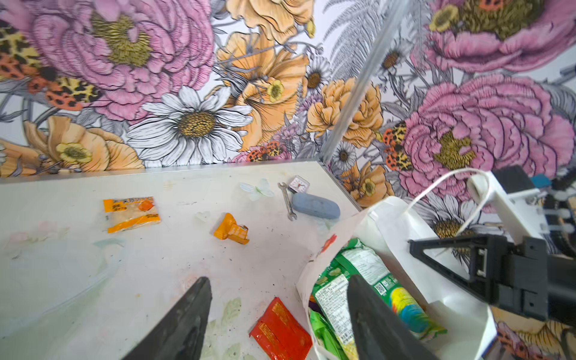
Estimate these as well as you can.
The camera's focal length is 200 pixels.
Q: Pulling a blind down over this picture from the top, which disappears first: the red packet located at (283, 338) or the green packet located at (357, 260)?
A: the green packet
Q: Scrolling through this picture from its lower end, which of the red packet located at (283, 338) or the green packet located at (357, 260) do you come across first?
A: the red packet
